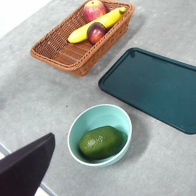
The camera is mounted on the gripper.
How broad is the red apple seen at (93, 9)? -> 2.6 in.
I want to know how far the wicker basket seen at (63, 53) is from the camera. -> 23.4 in.
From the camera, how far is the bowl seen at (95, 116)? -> 15.7 in.
